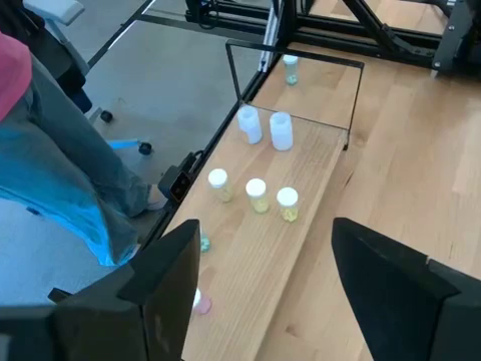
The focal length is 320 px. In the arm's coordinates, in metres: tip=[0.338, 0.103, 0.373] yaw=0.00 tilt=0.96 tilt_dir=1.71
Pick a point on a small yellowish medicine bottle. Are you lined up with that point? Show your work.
Small yellowish medicine bottle: at (256, 186)
Going straight down, the gripper lands at: (301, 351)
Offset right in the image ≈ -0.040 m
Offset up in the image ≈ 0.187 m
Image right, in the arm's axes = (cos(yaw), sin(yaw)) = (cos(0.00), sin(0.00)) = (1.000, 0.000)
Image up, in the arm's axes = (-sin(yaw), cos(yaw)) = (0.000, 1.000)
Move = offset right · image right + offset up · image up = -0.040 · (1.000, 0.000) + 0.187 · (0.000, 1.000) = (-0.040, 0.187) m
Goal = tip + move = (0.338, 0.103) + (-0.040, 0.187) = (0.298, 0.290) m
Distance to move = √((-0.040)² + 0.187²) = 0.191 m
Lined up (within 0.02 m)? 0.191 ≥ 0.02, so no
